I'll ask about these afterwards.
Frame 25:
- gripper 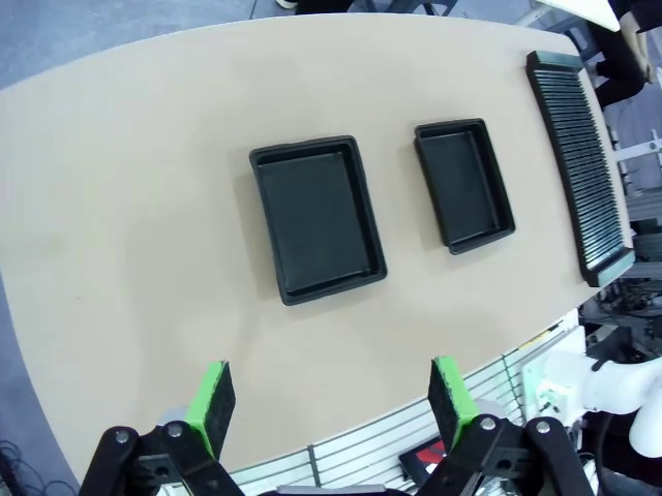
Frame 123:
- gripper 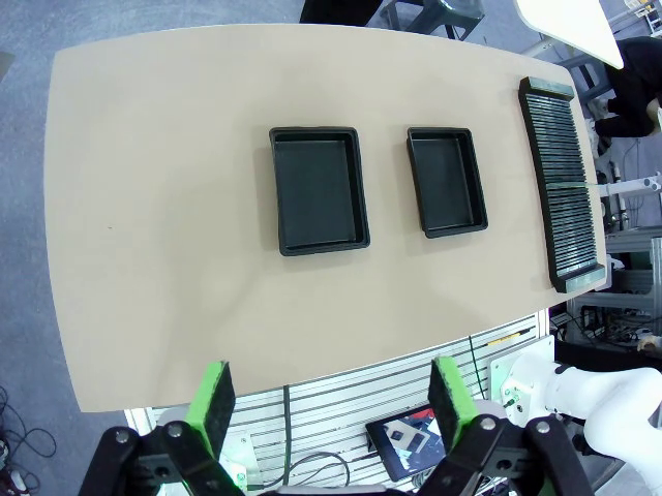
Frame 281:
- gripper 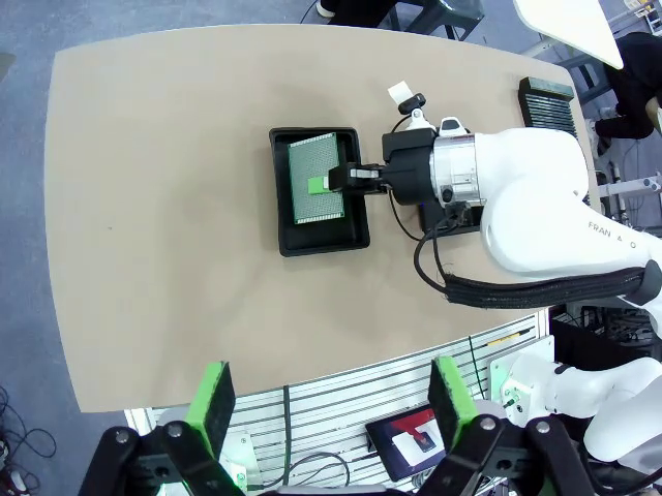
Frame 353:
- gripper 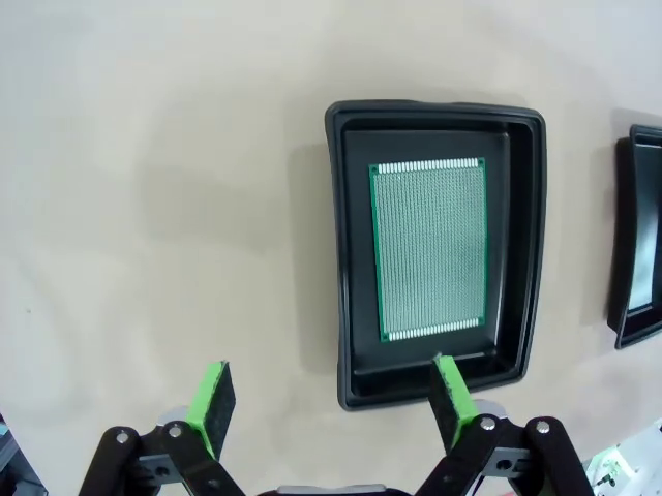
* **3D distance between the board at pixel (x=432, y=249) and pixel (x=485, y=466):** 17.2 centimeters
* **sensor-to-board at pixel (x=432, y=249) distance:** 24.3 centimeters
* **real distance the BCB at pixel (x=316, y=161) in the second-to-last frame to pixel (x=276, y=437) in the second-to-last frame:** 53.4 centimeters
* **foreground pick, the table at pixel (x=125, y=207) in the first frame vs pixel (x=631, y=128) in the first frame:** The table at pixel (x=125, y=207) in the first frame
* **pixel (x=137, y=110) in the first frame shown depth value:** 41.0 centimeters
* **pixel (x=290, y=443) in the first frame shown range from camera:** 45.4 centimeters
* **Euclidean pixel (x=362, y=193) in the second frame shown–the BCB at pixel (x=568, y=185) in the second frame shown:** 52.7 centimeters
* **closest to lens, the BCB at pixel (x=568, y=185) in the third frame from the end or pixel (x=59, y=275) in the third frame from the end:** Pixel (x=59, y=275) in the third frame from the end
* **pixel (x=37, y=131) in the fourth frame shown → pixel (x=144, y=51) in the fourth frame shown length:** 10.0 centimeters
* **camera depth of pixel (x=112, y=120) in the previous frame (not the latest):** 47.7 centimeters
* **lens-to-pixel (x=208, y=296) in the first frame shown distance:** 43.2 centimeters
